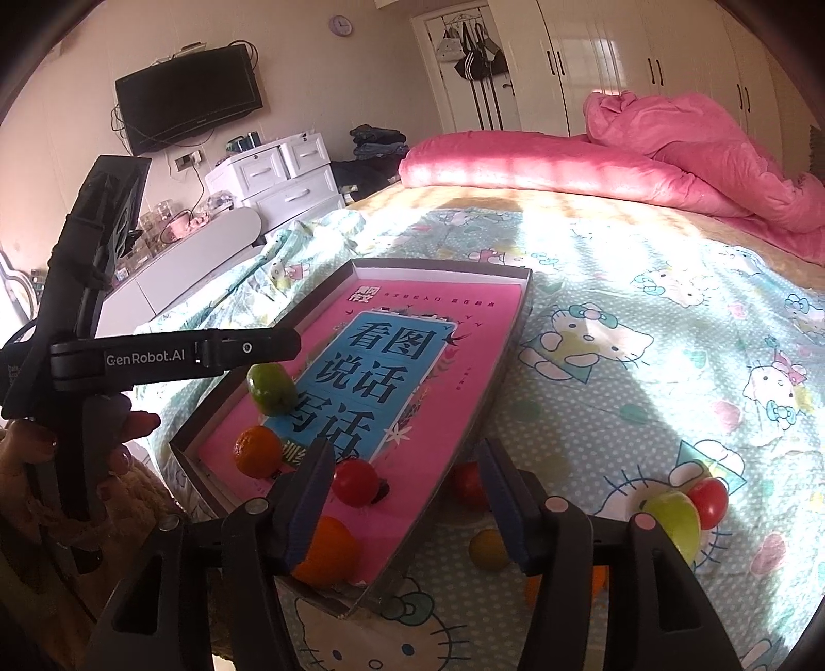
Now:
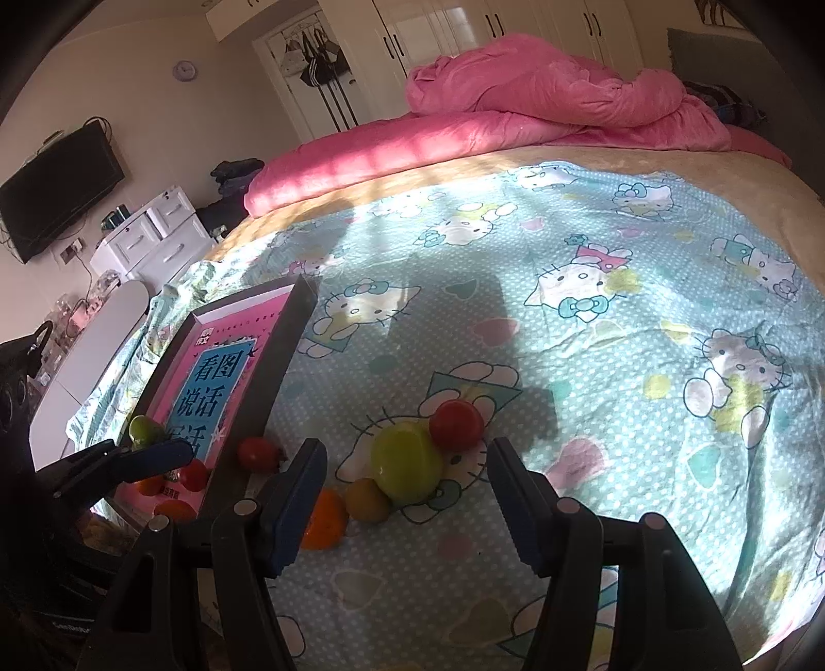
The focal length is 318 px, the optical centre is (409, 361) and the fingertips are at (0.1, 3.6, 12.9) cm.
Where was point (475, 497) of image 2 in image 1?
[704, 575]
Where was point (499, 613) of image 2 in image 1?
out of view
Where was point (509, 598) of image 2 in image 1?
out of view
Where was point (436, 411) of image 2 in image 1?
[695, 485]
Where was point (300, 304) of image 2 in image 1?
[524, 305]
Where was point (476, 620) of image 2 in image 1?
out of view
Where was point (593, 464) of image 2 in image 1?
[780, 557]
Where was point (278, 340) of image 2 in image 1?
[512, 342]
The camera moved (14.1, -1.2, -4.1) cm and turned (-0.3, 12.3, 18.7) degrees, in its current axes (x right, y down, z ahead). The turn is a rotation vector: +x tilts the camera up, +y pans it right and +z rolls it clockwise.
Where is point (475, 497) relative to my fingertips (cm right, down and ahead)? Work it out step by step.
Same point in image 1: (704, 575)
Lens distortion: too large to triangulate
Depth ≈ 16.1 cm
Right of the camera ≈ 3.6 cm
Down from the camera ≈ 7.5 cm
Offset = (right, down, depth) − fingertips = (3.6, 7.5, 16.1) − (0.1, 3.6, 12.9) = (3.5, 3.9, 3.2) cm
Would the fingertips close on that exact spot? no
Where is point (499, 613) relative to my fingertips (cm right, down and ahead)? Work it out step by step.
Same point in image 1: out of view, so can't triangulate
Depth ≈ 11.0 cm
Right of the camera ≈ 4.3 cm
Down from the camera ≈ 11.9 cm
Offset = (right, down, depth) − fingertips = (4.3, 11.9, 11.0) − (0.1, 3.6, 12.9) = (4.2, 8.3, -1.9) cm
Would the fingertips close on that exact spot? no
